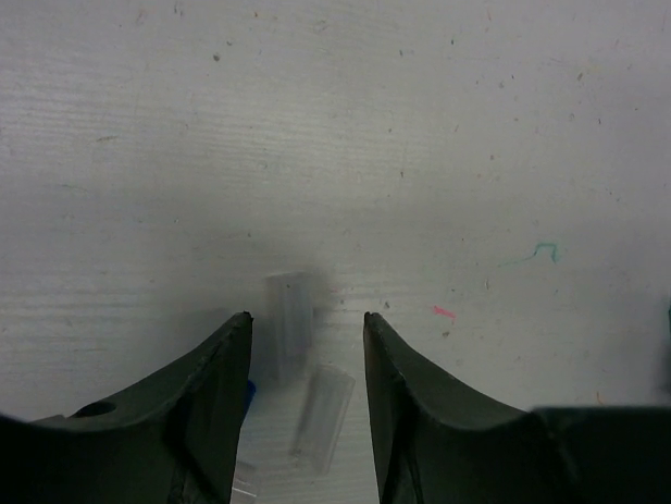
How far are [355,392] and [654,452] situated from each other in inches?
6.06

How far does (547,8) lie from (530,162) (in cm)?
6.7

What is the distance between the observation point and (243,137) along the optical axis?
5.95 inches

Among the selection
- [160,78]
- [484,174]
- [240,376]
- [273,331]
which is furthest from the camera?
[484,174]

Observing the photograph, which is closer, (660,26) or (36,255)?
(36,255)

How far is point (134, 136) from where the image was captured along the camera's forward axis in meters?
0.14

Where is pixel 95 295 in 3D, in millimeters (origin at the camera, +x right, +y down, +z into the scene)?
(-81, 15, 143)

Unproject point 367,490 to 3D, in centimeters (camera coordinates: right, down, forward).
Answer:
(1.4, 10.6, 18.7)

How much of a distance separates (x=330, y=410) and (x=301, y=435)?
0.01 meters

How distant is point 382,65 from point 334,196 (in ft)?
0.18

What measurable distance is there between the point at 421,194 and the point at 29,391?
15.9 centimetres

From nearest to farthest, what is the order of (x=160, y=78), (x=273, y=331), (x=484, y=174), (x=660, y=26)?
(x=160, y=78)
(x=273, y=331)
(x=484, y=174)
(x=660, y=26)

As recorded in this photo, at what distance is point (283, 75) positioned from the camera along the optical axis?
0.500 ft

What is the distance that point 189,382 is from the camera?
0.284 ft

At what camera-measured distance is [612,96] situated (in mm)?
201

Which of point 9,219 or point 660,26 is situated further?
point 660,26

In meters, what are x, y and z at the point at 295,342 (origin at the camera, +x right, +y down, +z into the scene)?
(-0.016, 0.036, 0.167)

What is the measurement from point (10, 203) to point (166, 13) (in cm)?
7.9

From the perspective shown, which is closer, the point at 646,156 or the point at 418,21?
the point at 418,21

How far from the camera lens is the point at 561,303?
0.21 m

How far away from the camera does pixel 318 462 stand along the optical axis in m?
0.18

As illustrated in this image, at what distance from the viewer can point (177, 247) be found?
149 mm

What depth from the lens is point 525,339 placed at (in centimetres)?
20.4
